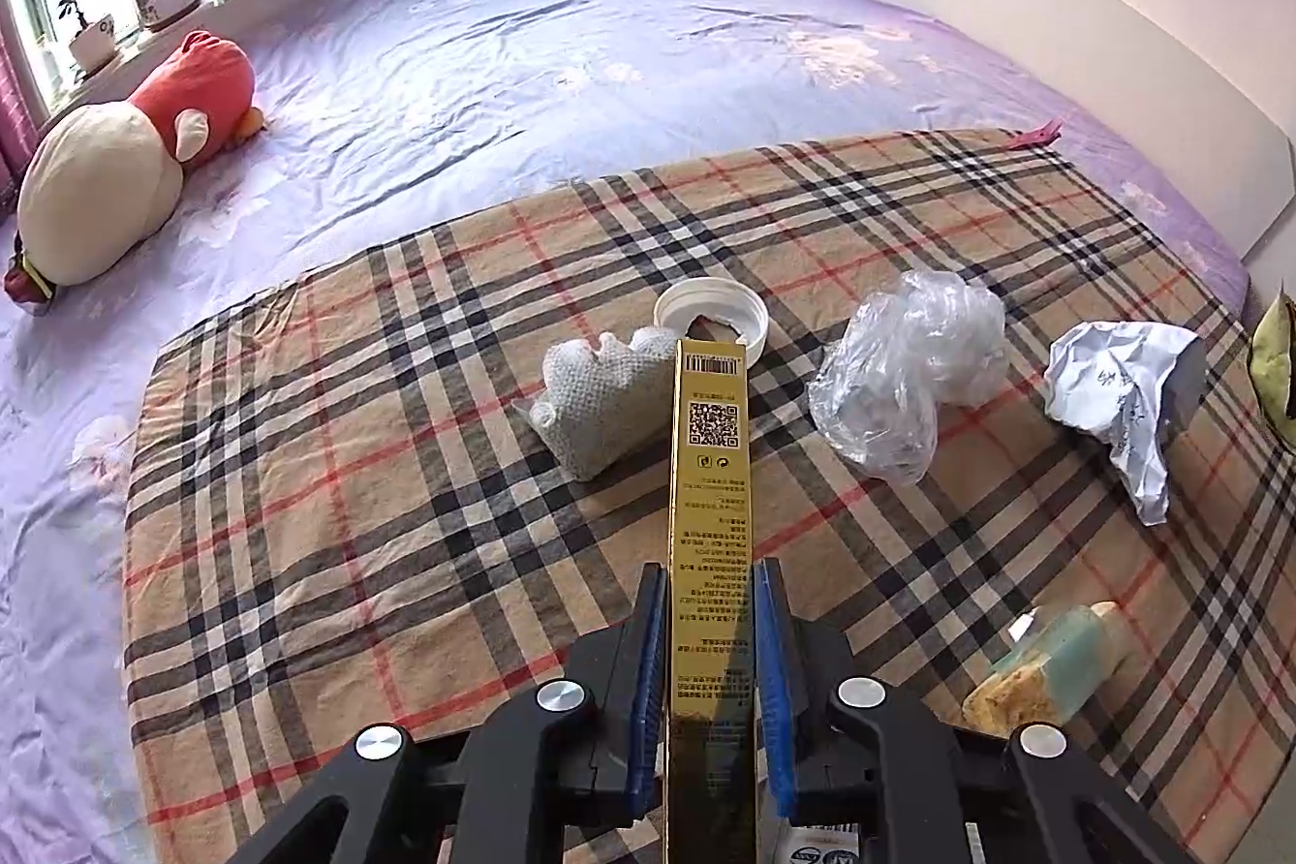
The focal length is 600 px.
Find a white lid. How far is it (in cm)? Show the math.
Position in the image: (716, 305)
Edge pixels: (664, 291), (767, 335)
Size in the image = √((767 − 664)² + (335 − 291)²) = 112 px
Actual size ≈ 4.0 cm
Depth = focal length × actual size / size in the image = 600 × 4.0 / 112 = 21.4 cm
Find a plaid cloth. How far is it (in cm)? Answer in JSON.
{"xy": [348, 475], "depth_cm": 16.7}
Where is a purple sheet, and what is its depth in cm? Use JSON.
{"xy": [522, 58], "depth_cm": 80.8}
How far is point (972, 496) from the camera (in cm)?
18.0
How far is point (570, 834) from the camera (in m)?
0.118
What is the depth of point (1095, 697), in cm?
14.2
